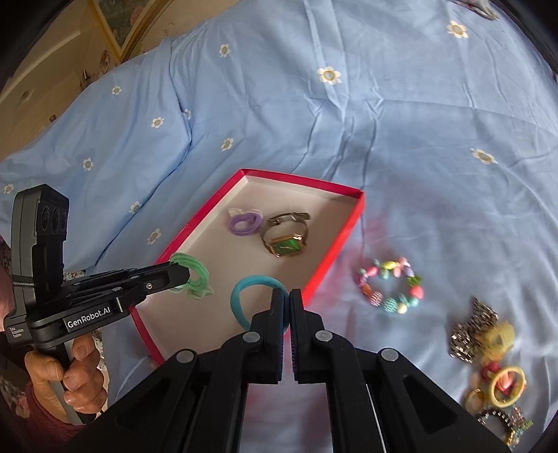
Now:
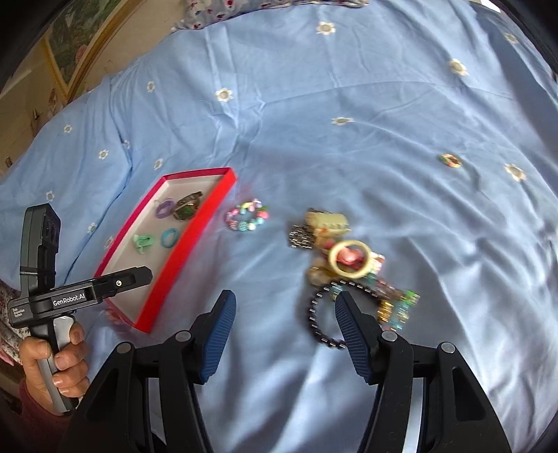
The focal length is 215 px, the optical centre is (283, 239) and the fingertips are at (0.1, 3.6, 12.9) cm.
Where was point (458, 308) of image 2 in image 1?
out of view
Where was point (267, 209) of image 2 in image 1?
[421, 282]
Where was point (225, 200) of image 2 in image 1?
[349, 239]
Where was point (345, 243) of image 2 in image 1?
[509, 369]
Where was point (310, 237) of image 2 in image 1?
[475, 346]
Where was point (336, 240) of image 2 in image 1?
[501, 361]
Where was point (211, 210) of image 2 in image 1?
[334, 253]
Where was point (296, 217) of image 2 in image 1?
[459, 308]
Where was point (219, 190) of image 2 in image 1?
[347, 224]
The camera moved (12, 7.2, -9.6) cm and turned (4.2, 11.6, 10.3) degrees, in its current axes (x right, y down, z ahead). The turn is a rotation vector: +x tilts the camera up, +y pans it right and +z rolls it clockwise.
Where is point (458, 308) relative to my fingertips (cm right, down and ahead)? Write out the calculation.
Match in image 1: out of view, so can't triangulate
Depth by eye ≈ 11.6 cm
Right of the camera ≈ 13.3 cm
Down from the camera ≈ 5.3 cm
From the fingertips = (right, down, depth) − fingertips = (13.3, 5.3, 11.6) − (0.1, 3.6, 12.9) = (13.2, 1.7, -1.3) cm
Is that point where the fingertips would close? no
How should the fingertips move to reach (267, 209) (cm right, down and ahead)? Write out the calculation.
Match in image 1: (421, 282)
Lens distortion: too large to triangulate
Depth by eye ≈ 28.6 cm
Right of the camera = (x − centre x) × depth ÷ focal length = (267 − 283) × 28.6 ÷ 215 = -2.1 cm
Down from the camera = (y − centre y) × depth ÷ focal length = (209 − 239) × 28.6 ÷ 215 = -4.0 cm
From the fingertips = (right, down, depth) − fingertips = (-2.1, -4.0, 28.6) − (0.1, 3.6, 12.9) = (-2.2, -7.6, 15.7) cm
Is that point where the fingertips would close? no
